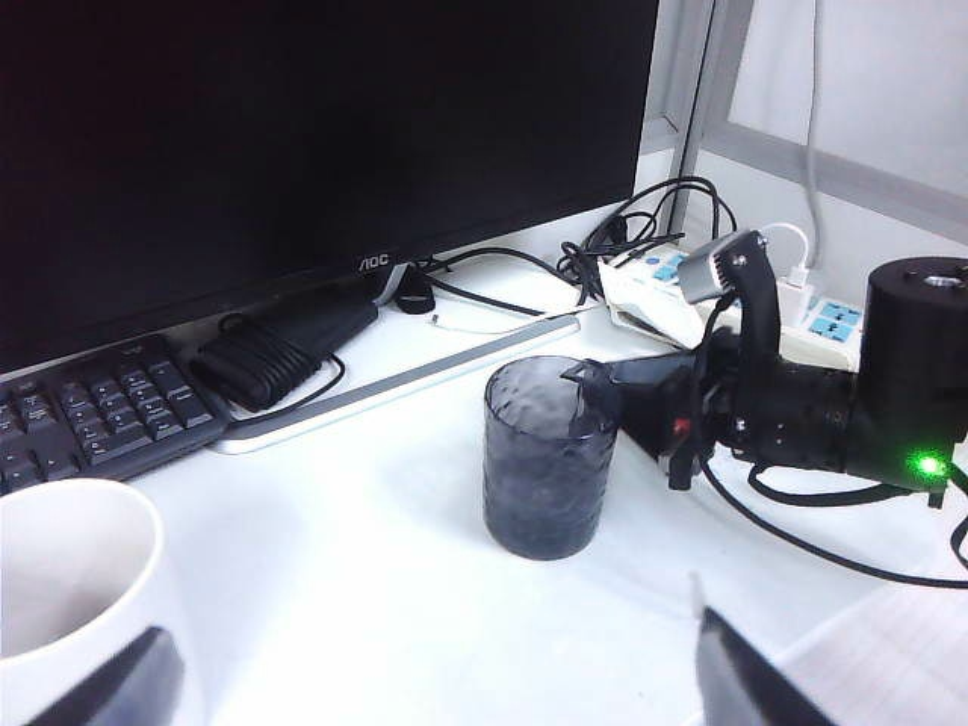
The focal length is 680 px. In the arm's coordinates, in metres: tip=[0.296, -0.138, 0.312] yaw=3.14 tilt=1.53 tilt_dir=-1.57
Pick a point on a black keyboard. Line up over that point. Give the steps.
Black keyboard: at (93, 412)
Where the gripper would land: below the picture
Gap right in the picture: about -0.258 m
Gap up in the picture: about 0.310 m
Picture right, in the arm's axes = (cos(yaw), sin(yaw)) = (cos(3.14), sin(3.14)) = (-1.000, 0.002)
Picture up, in the arm's axes = (-sin(yaw), cos(yaw)) = (-0.002, -1.000)
Move = gap right * picture right + gap up * picture up = -0.258 * (-1.000, 0.002) + 0.310 * (-0.002, -1.000) = (0.257, -0.311) m
New position = tip + move = (0.296, -0.138) + (0.257, -0.311) = (0.553, -0.449) m
Distance to move = sqrt(0.257^2 + (-0.311)^2) = 0.403 m
Lined up already (within 0.02 m)? 0.403 >= 0.02, so no
